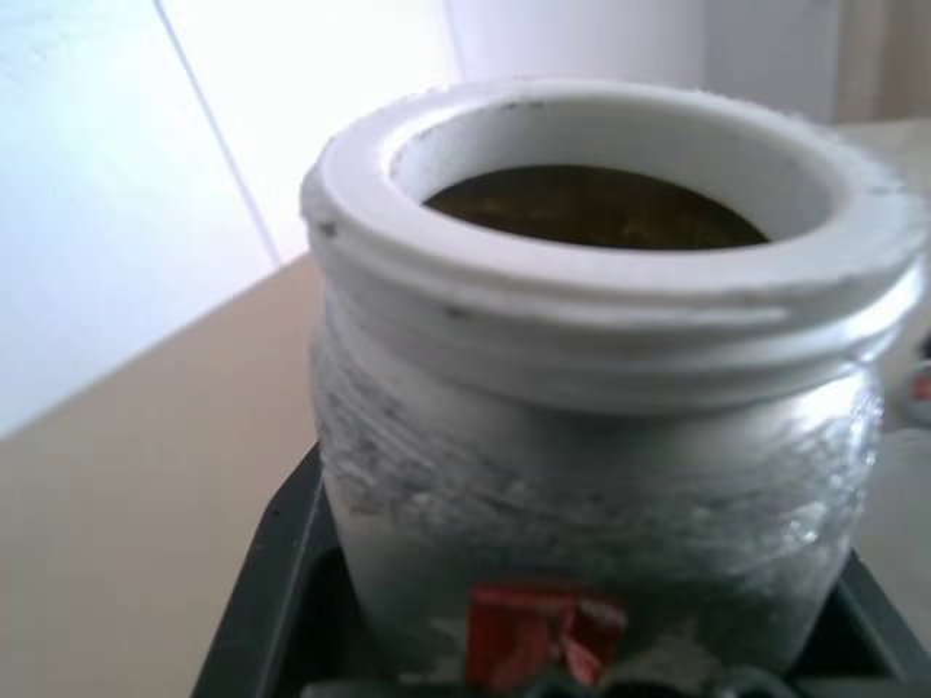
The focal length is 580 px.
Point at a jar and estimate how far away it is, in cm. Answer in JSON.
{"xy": [637, 425], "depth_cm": 5.4}
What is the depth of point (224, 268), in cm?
62.9
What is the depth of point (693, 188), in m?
0.064
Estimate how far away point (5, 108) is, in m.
0.473
